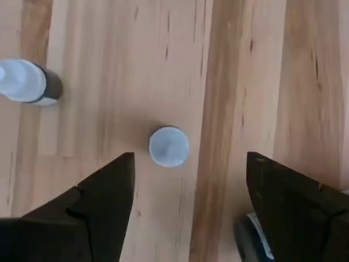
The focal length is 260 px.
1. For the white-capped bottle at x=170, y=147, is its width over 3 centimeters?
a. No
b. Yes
a
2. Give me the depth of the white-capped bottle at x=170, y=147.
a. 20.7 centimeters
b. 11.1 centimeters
b
